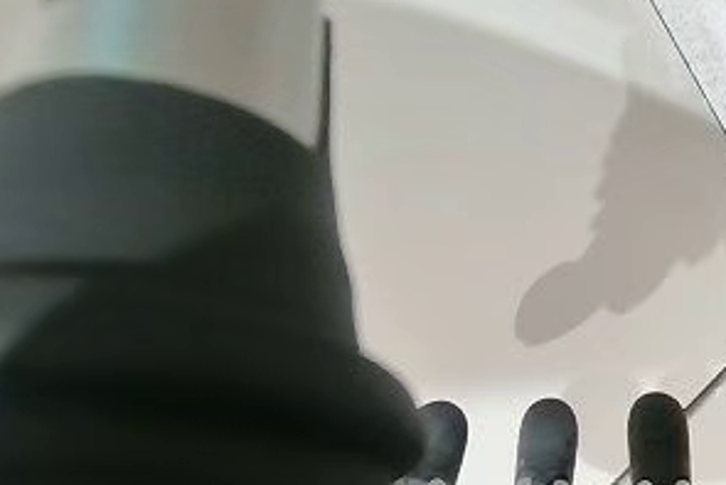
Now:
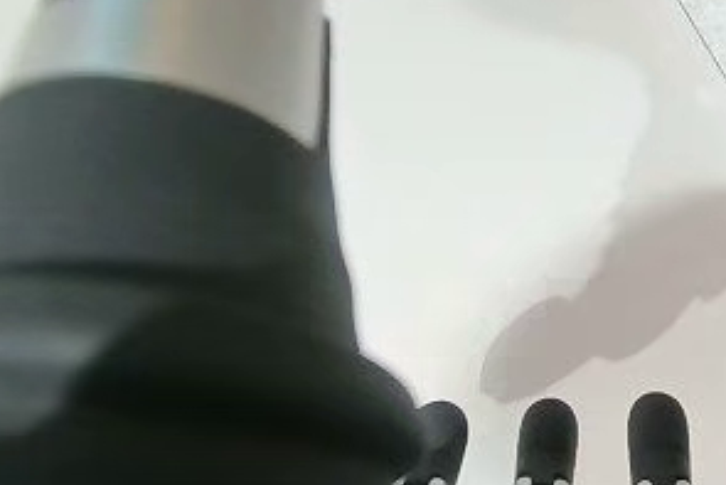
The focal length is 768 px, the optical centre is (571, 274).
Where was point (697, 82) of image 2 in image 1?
[646, 42]
